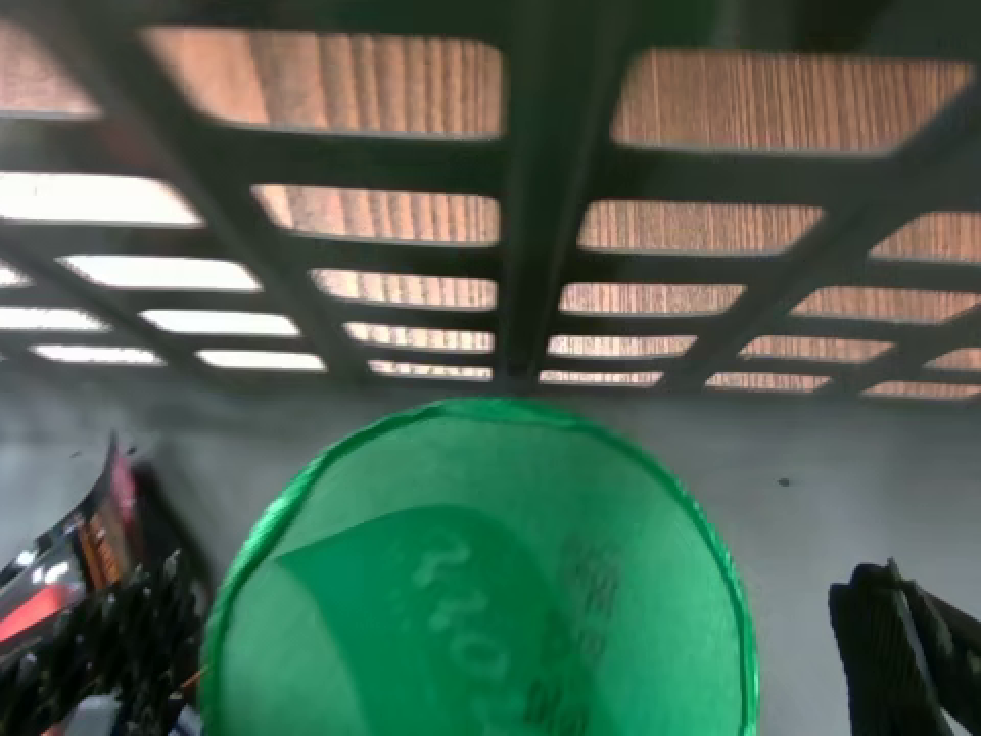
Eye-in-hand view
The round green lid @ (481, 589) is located 1.9 cm from the end effector's fingertips.
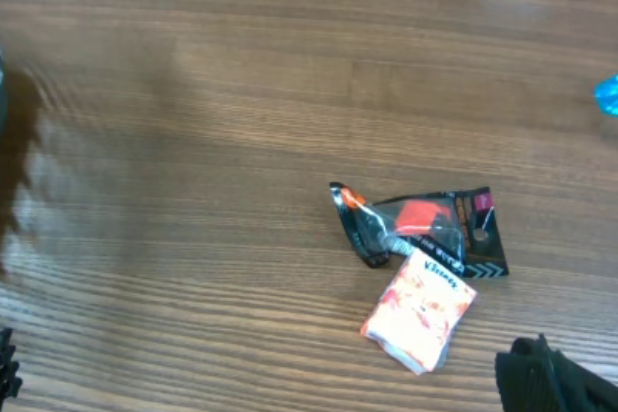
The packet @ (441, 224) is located 32.2 cm from the end effector's fingertips.
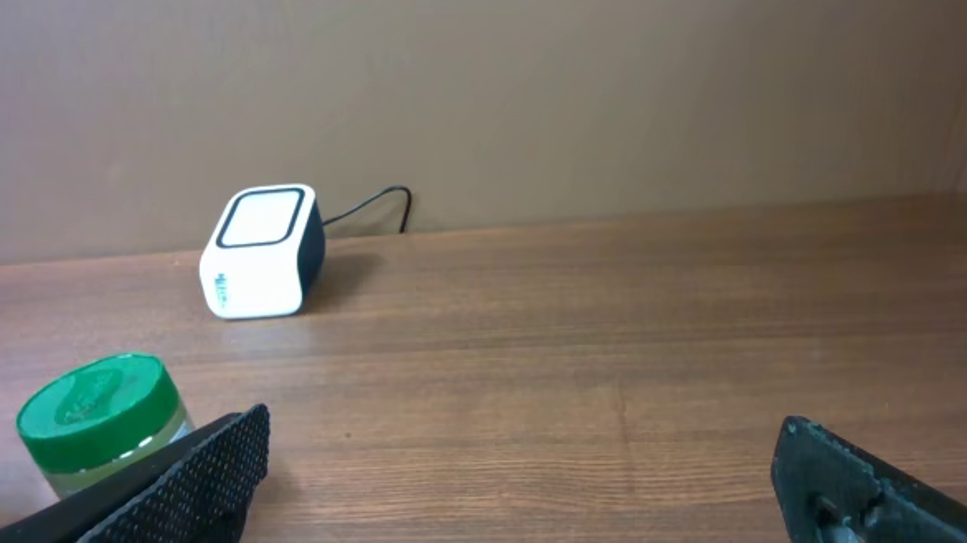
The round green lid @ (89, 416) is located 27.0 cm from the end effector's fingertips.
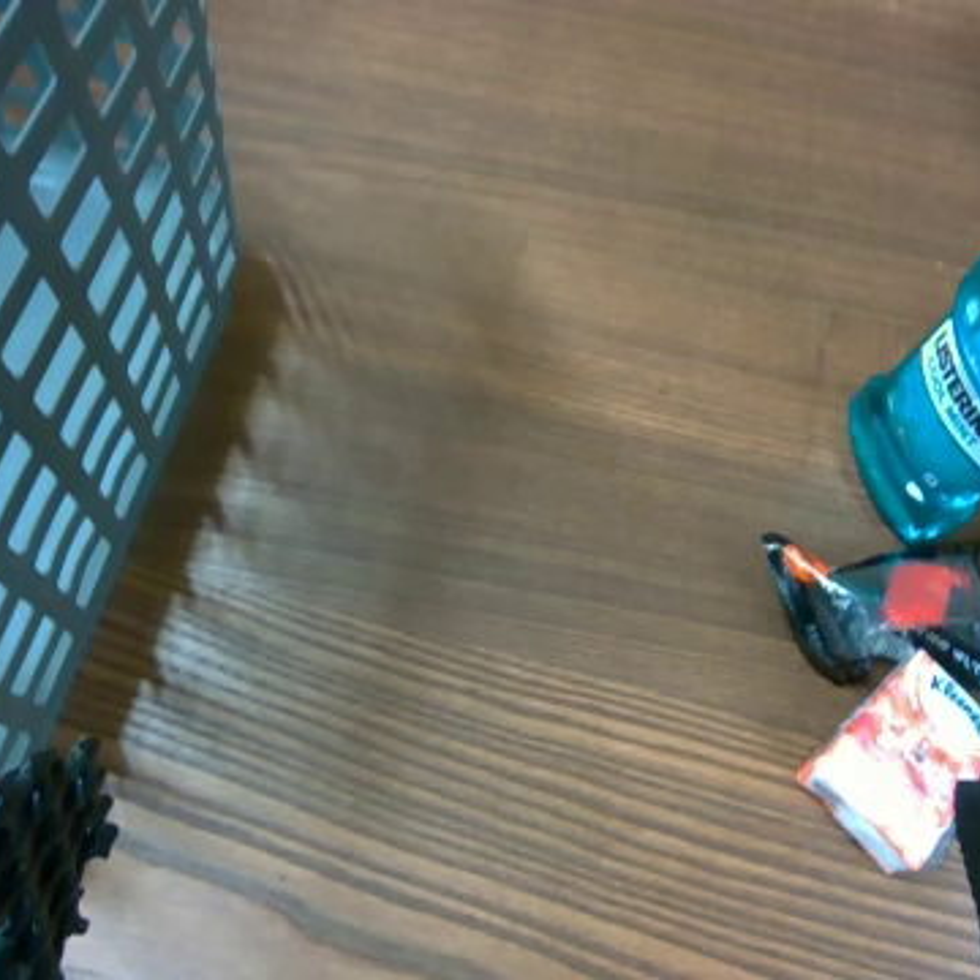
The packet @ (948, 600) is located 33.5 cm from the end effector's fingertips.
